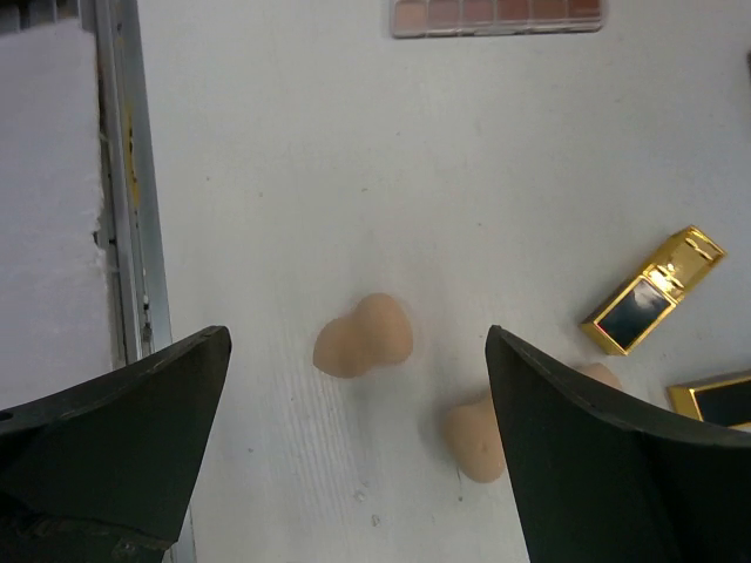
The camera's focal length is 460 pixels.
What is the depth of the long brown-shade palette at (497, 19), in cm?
28.0
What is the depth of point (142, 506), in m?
0.097
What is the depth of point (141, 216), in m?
0.301
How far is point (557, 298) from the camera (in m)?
0.257
